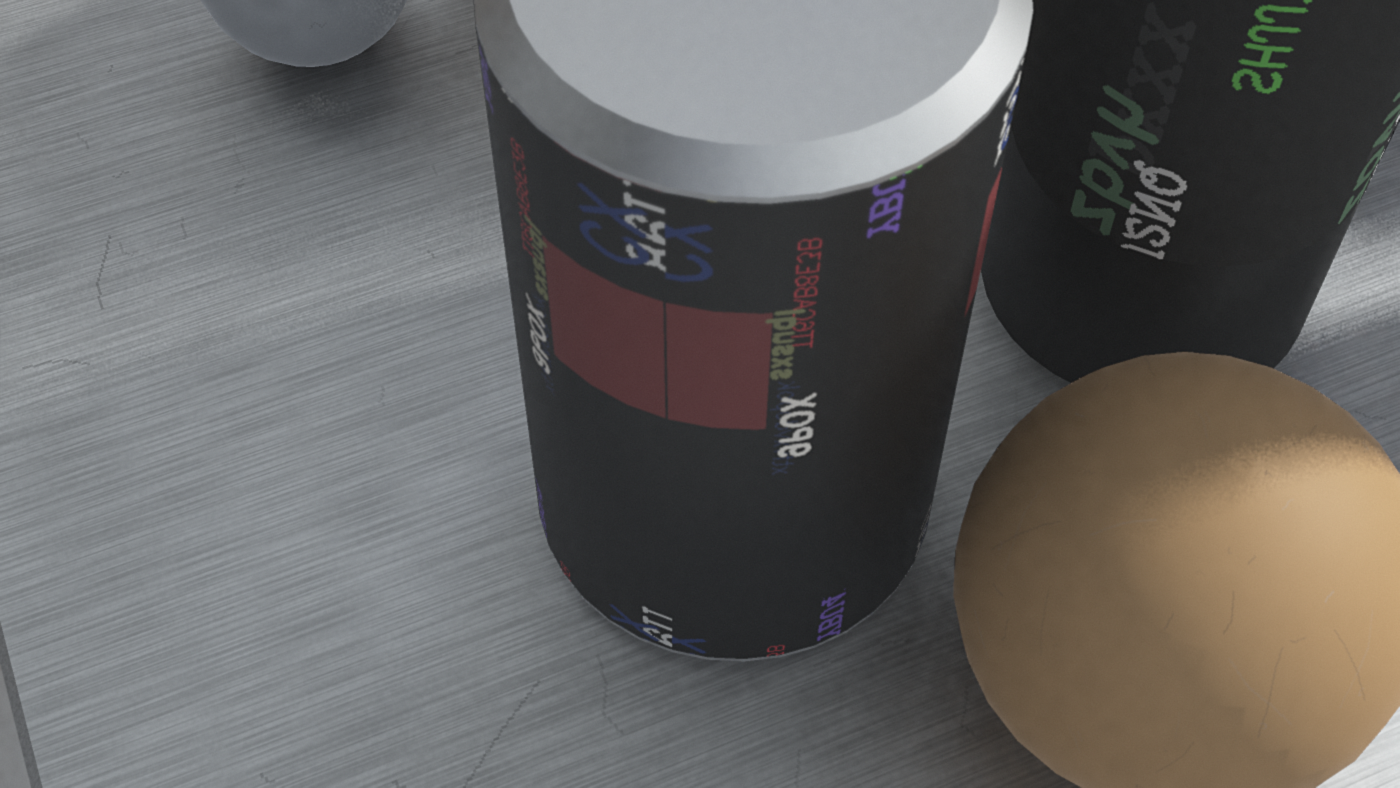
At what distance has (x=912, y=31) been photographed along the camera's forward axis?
21.4cm

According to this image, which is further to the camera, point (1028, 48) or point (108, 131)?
point (108, 131)

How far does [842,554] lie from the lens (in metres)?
0.278

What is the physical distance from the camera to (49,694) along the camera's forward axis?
0.986 ft

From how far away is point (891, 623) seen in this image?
0.308 metres

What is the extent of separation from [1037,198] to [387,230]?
0.122 metres

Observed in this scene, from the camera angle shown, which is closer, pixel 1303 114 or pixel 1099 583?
pixel 1099 583

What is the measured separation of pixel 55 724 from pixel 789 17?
16.8 cm

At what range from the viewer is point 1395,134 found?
36.8 cm

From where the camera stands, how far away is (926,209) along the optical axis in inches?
8.55

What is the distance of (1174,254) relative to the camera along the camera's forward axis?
29.8 cm

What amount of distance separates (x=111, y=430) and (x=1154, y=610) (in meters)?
0.183

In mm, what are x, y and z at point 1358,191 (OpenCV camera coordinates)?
(104, -32, 299)

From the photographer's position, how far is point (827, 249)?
0.703ft

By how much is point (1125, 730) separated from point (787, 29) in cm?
10.4

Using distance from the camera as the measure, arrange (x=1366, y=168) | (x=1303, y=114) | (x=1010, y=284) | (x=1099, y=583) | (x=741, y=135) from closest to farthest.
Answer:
(x=741, y=135)
(x=1099, y=583)
(x=1303, y=114)
(x=1366, y=168)
(x=1010, y=284)

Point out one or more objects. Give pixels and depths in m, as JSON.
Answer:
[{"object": "can", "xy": [743, 291], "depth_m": 0.219}]

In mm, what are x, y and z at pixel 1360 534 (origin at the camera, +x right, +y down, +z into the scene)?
(86, 18, 247)
